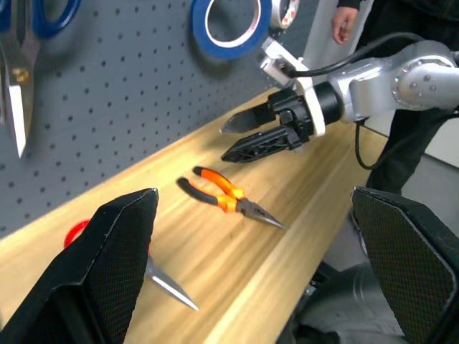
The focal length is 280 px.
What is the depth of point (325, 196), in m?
0.435
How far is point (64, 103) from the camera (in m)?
0.284
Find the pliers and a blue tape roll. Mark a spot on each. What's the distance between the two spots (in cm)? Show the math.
Pliers: pixel (232, 202), depth ~ 37.5 cm
Blue tape roll: pixel (225, 50), depth ~ 40.8 cm
Gap in the image plane ~ 21.8 cm
Depth gap = 40.8 - 37.5 = 3.3 cm
Straight-line distance = sqrt(gap in the image plane**2 + depth gap**2) = sqrt(21.8**2 + 3.3**2) = 22.0 cm
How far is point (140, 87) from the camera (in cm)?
35.3
